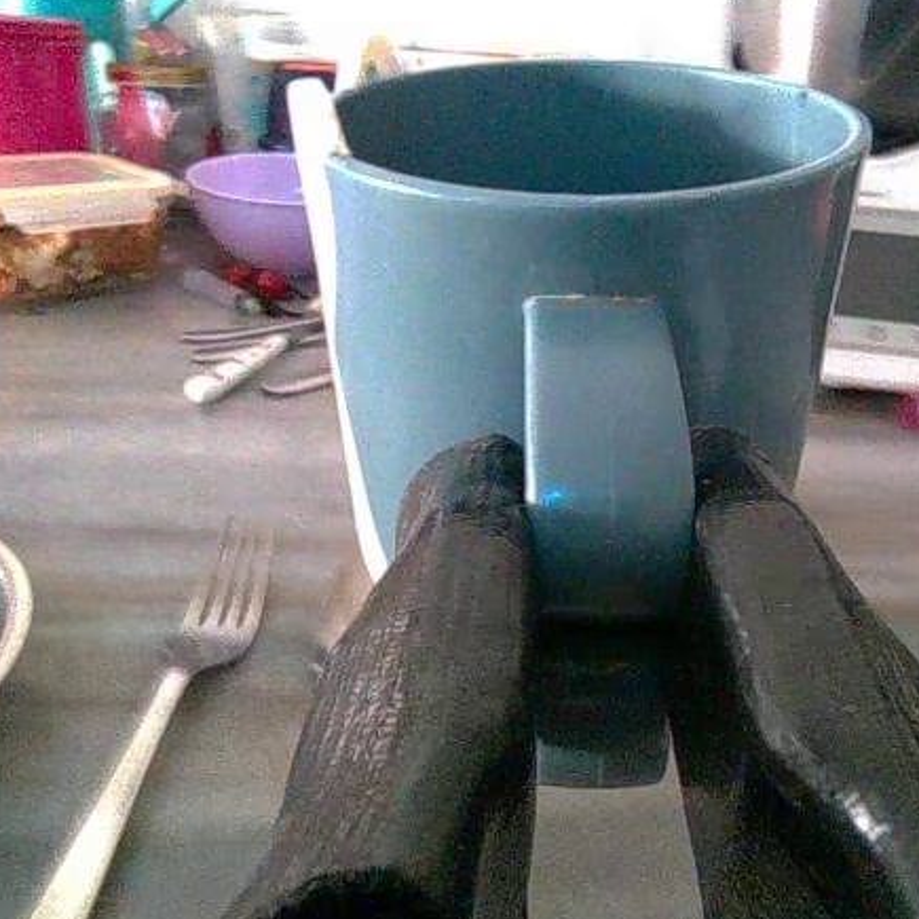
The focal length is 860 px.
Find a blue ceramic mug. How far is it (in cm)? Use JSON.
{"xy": [590, 248], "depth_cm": 8.8}
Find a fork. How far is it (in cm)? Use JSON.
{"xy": [214, 636], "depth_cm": 24.9}
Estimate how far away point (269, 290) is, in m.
0.526
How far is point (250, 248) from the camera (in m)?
0.551
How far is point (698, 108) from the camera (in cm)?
15.4
